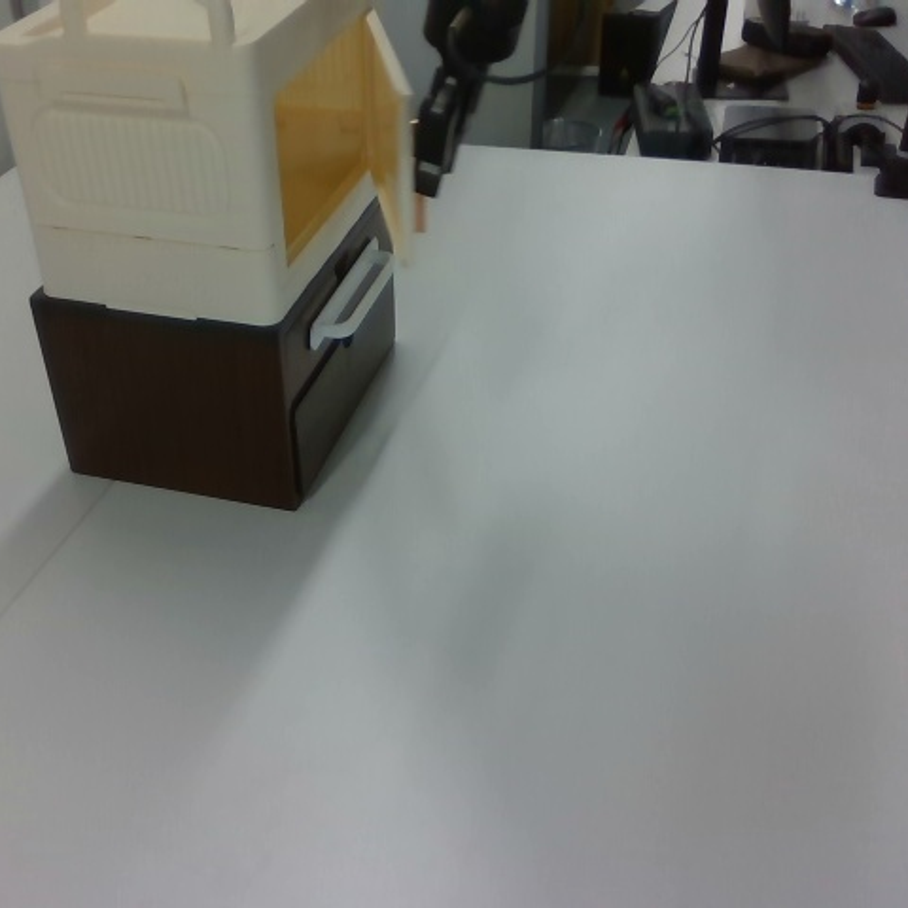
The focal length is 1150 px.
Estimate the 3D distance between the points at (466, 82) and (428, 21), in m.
0.054
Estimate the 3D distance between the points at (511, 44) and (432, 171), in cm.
12.1
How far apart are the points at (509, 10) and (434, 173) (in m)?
0.147
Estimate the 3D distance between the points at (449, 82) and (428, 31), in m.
0.042
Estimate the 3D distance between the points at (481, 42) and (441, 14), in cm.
3.7
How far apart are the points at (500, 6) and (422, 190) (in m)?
0.167
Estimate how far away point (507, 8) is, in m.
0.862
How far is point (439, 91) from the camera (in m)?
0.895
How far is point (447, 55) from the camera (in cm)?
88.7
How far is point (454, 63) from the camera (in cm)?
88.7
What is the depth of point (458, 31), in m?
0.871
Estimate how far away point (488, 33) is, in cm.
86.8
